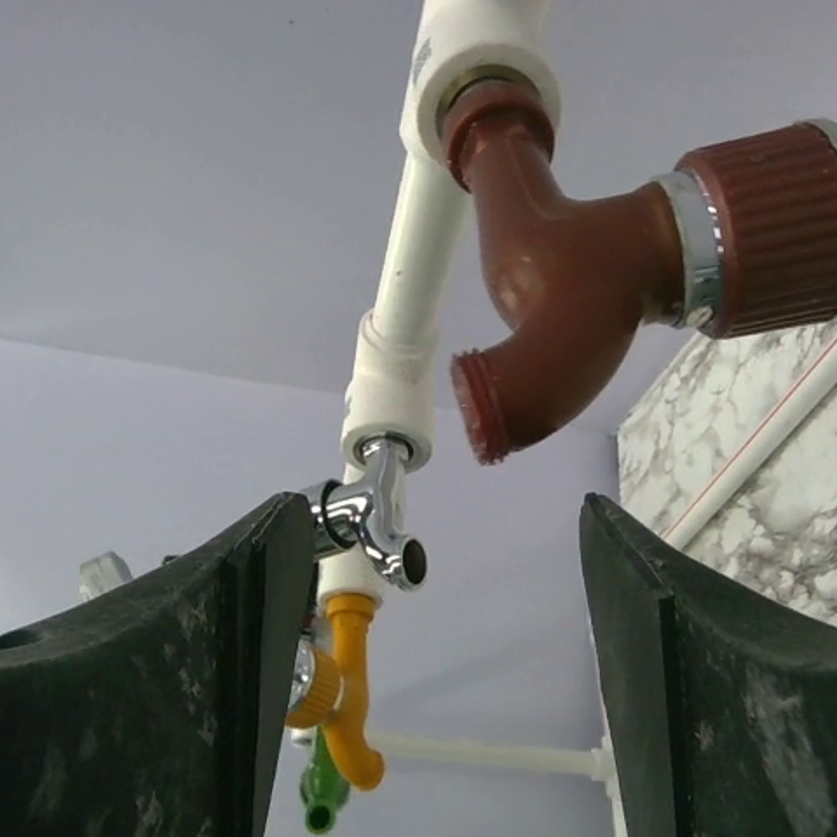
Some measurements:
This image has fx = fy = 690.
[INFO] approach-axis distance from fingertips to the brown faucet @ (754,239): 1.5 centimeters
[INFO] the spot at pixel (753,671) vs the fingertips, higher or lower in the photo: lower
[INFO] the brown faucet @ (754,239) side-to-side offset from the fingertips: 5.3 centimeters right
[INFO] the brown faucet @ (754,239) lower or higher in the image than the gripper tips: higher
